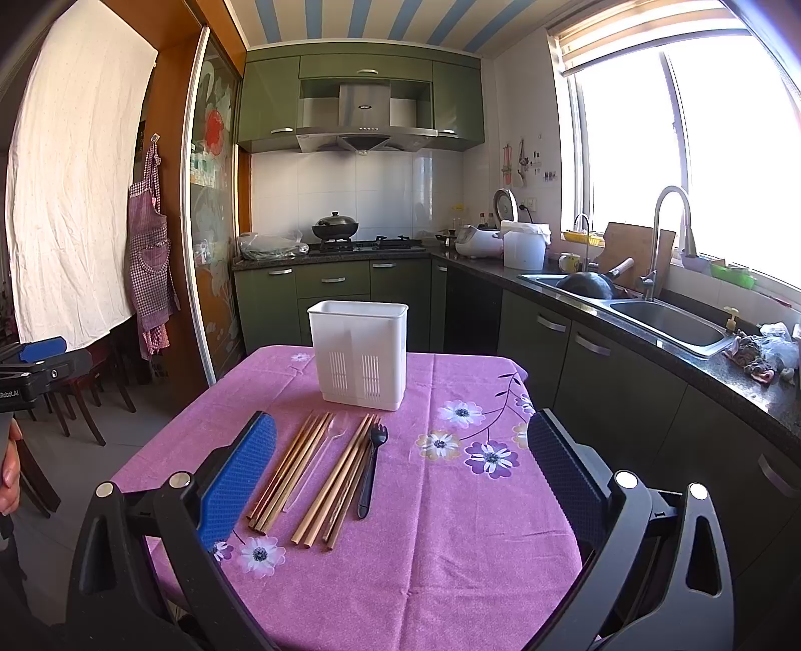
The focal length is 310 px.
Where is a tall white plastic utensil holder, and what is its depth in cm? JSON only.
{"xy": [358, 350], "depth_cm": 44.7}
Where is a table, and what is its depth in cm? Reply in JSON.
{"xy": [450, 575], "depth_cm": 21.6}
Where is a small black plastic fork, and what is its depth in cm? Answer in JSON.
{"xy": [372, 465], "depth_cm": 35.9}
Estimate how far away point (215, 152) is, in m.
1.317
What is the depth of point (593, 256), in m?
1.205
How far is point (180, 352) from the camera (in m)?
1.286
